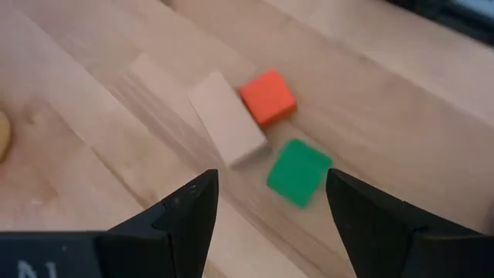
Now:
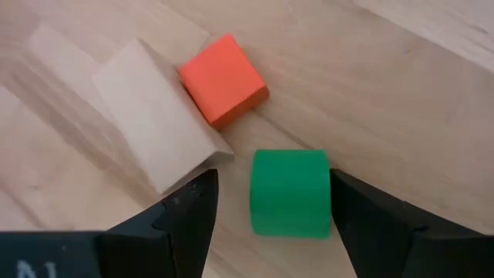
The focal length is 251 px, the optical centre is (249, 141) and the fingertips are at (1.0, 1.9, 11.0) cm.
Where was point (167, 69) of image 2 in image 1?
[234, 89]
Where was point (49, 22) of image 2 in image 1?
[146, 54]
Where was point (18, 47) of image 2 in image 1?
[123, 69]
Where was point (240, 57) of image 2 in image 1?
[280, 84]
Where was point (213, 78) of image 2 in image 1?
[262, 96]
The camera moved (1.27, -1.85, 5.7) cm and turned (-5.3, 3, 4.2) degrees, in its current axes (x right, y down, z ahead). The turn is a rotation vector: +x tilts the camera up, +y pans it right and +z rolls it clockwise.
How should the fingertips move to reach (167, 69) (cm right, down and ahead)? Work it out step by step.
Same point in image 1: (234, 89)
Lens distortion: small
Without the rotation = (234, 89) rotated by (5.3, -3, -4.2) degrees = (215, 66)
Disparity in x = 215 - 167 = 48 px
Pixels from centre = 215 - 249 = -34 px
Depth = (focal length · move right - pixels from centre · move ahead) / disparity = (251 · 1.27 - (-34) · 5.7) / 48 = (318.77 - (-193.8)) / 48 = 512.57 / 48 = 10.7 cm
Right of the camera = (x - centre x) · depth / focal length = (167 - 249) · 10.7 / 251 = -3.5 cm
Down from the camera = (y - centre y) · depth / focal length = (69 - 141) · 10.7 / 251 = -3.1 cm
Offset = (right, down, depth) - fingertips = (-3.5, -3.1, 10.7) - (1.0, 1.9, 11.0) = (-4.5, -5.0, -0.3) cm
Between the fingers? no
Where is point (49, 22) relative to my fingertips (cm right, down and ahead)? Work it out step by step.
Same point in image 1: (146, 54)
Lens distortion: small
Without the rotation = (146, 54) rotated by (5.3, -3, -4.2) degrees = (119, 33)
Disparity in x = 119 - 49 = 70 px
Pixels from centre = 119 - 249 = -130 px
Depth = (focal length · move right - pixels from centre · move ahead) / disparity = (251 · 1.27 - (-130) · 5.7) / 70 = (318.77 - (-741)) / 70 = 1059.77 / 70 = 15.1 cm
Right of the camera ≈ -12.2 cm
Down from the camera ≈ -7.2 cm
Offset = (right, down, depth) - fingertips = (-12.2, -7.2, 15.1) - (1.0, 1.9, 11.0) = (-13.2, -9.1, 4.1) cm
Between the fingers? no
